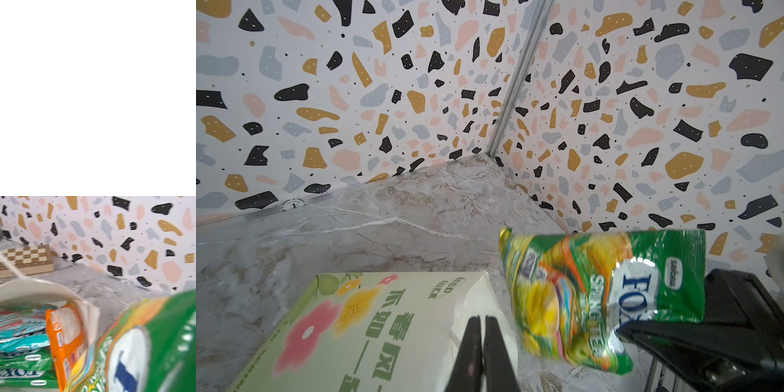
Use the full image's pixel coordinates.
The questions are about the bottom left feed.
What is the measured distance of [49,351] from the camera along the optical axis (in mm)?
300

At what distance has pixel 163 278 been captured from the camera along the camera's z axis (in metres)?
0.618

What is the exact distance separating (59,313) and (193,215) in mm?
408

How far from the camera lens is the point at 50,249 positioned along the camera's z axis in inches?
30.58

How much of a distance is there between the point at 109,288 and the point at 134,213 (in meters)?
0.199

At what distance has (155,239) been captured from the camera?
0.576m

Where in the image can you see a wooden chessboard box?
(14, 260)

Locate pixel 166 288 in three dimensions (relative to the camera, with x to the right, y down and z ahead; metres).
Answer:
(0.199, -0.013, 0.627)

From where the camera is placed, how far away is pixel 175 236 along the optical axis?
549 mm

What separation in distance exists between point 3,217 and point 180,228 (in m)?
0.647

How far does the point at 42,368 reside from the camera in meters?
0.297

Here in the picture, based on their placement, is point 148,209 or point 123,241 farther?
point 123,241

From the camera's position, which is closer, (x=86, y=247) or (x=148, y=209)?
(x=148, y=209)

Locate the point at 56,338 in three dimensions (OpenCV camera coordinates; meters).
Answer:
(-0.054, 0.053, 0.254)

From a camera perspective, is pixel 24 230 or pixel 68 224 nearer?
pixel 68 224

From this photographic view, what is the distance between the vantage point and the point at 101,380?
10.2 centimetres

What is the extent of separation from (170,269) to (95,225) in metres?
0.250

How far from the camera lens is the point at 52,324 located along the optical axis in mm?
258
